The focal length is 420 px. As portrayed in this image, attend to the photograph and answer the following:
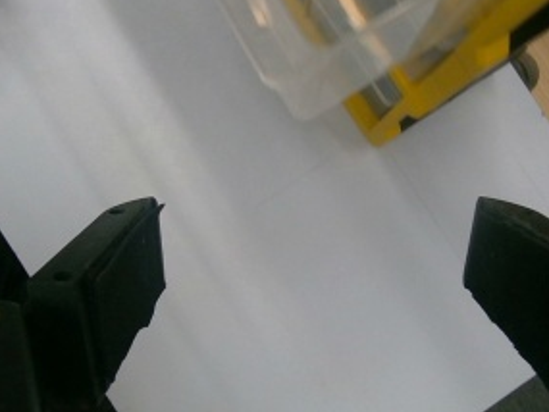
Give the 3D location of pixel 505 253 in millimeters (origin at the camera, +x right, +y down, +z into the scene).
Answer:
(48, 10, 85)

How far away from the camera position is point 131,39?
40.2 centimetres

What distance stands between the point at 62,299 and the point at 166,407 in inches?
14.41

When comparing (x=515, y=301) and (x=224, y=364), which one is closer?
(x=515, y=301)

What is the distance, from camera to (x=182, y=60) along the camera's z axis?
1.319ft

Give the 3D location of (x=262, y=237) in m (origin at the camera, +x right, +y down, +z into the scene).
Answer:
(-0.011, 0.030, 0.394)

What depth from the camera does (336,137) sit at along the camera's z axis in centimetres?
40.1

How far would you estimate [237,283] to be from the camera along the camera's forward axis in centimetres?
39.1

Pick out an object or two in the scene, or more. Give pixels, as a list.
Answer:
- drawer (336, 39)

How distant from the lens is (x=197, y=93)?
15.77 inches

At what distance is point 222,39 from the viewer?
0.40 meters

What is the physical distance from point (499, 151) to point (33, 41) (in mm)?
459

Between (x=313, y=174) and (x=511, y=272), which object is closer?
(x=511, y=272)

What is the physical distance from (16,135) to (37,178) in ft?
0.15

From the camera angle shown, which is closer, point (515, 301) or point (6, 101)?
point (515, 301)

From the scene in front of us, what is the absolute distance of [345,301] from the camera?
0.39 metres

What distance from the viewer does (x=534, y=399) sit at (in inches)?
42.34

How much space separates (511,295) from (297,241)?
0.31m
